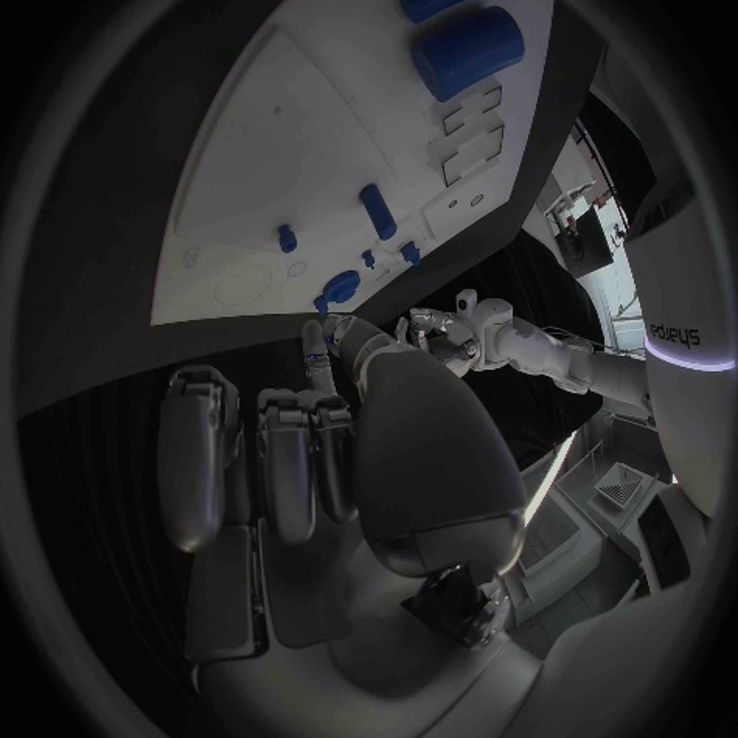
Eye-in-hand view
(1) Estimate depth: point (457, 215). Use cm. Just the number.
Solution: 27.4
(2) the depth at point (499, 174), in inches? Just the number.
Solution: 8.1
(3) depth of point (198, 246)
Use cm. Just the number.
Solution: 11.2
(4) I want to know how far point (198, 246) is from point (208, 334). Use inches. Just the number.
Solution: 5.4
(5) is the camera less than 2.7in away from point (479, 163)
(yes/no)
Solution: no
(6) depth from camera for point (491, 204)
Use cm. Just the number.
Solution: 28.3
